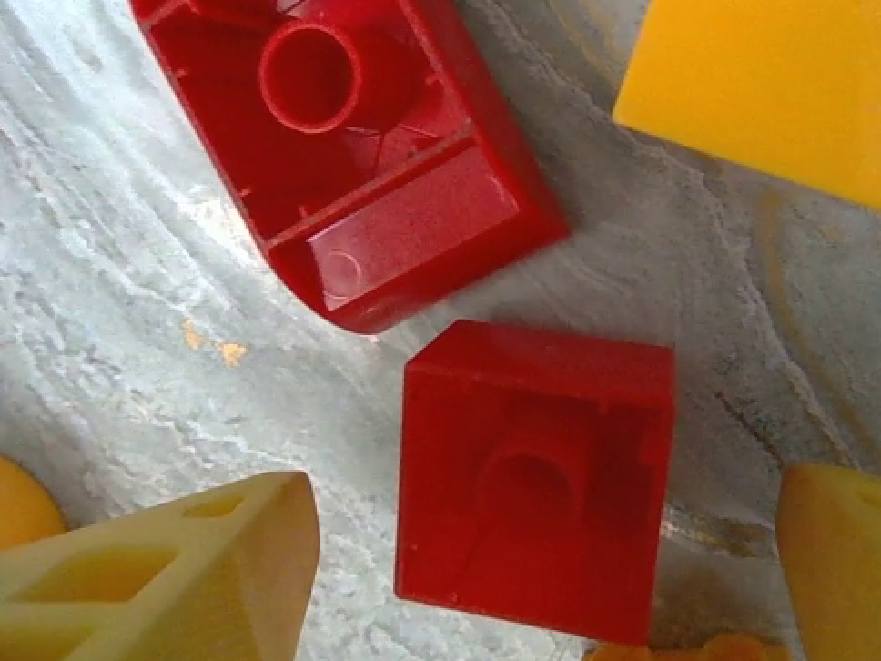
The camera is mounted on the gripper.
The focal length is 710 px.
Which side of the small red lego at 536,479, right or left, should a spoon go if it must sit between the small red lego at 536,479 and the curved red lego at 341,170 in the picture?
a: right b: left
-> b: left
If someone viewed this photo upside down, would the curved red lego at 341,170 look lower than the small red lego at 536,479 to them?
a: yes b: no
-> a: yes
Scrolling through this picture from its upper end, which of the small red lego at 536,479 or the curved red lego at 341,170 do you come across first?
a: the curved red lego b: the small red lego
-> a: the curved red lego
